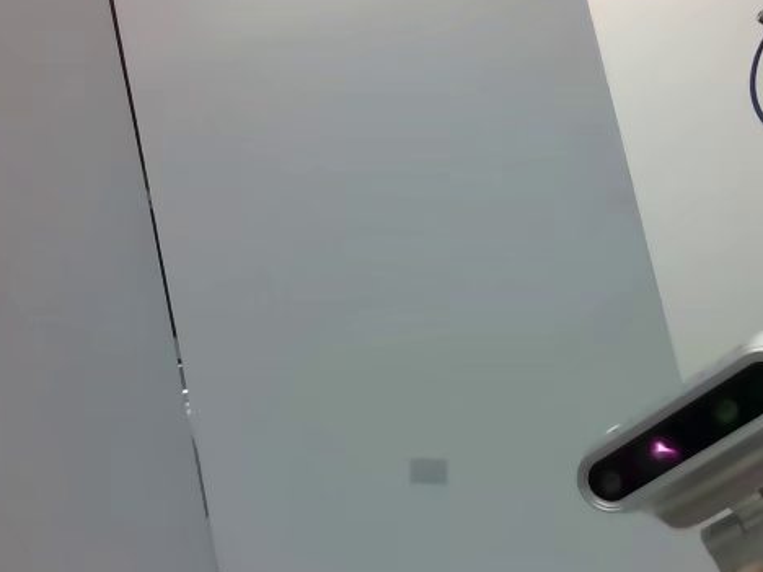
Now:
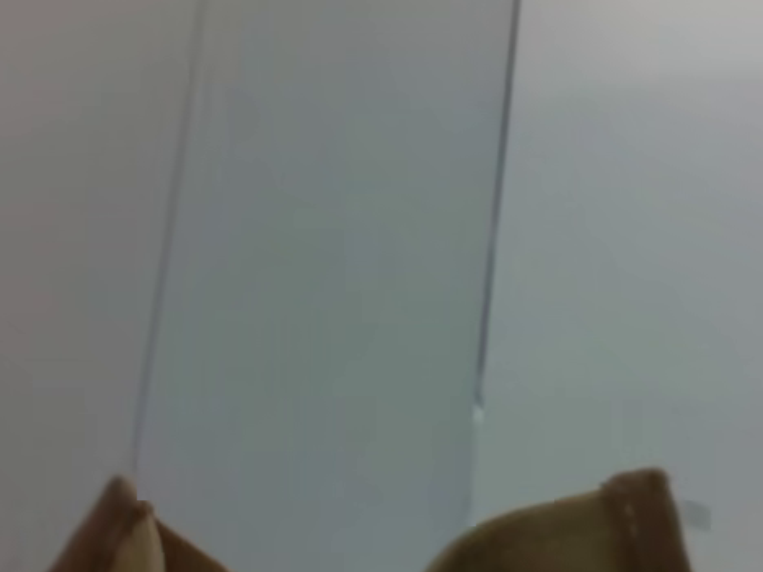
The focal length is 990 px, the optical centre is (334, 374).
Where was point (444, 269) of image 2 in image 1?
[117, 282]
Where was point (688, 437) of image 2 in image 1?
[412, 392]
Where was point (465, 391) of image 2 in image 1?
[178, 406]
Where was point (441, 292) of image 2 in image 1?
[121, 308]
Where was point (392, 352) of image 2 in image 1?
[84, 391]
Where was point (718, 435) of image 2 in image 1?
[439, 382]
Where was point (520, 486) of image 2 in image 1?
[263, 489]
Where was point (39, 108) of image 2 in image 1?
out of view
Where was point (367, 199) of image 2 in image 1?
[4, 227]
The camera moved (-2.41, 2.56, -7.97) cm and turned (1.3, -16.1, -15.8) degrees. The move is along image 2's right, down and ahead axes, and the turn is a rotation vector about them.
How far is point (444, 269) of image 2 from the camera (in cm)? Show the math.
Same point in image 1: (117, 282)
Lens distortion: small
Corrected for the turn = (117, 282) rotated by (-1.3, 16.1, 15.8) degrees = (425, 289)
Parallax in y = 289 − 269 = 20 px
Pixels from centre = 289 − 374 = -85 px
Depth = (focal length × move down − pixels from centre × move ahead) ÷ parallax = (990 × 2.56 − (-85) × (-7.97)) ÷ 20 = (2534.4 − 677.45) ÷ 20 = 1856.95 ÷ 20 = 92.8 cm
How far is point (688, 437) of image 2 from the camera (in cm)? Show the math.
Same point in image 1: (412, 392)
Lens distortion: small
Corrected for the turn = (412, 392) rotated by (-1.3, 16.1, 15.8) degrees = (691, 478)
Parallax in y = 478 − 437 = 41 px
Pixels from centre = 478 − 374 = 104 px
Depth = (focal length × move down − pixels from centre × move ahead) ÷ parallax = (990 × 2.56 − 104 × (-7.97)) ÷ 41 = (2534.4 − (-828.88)) ÷ 41 = 3363.28 ÷ 41 = 82.0 cm
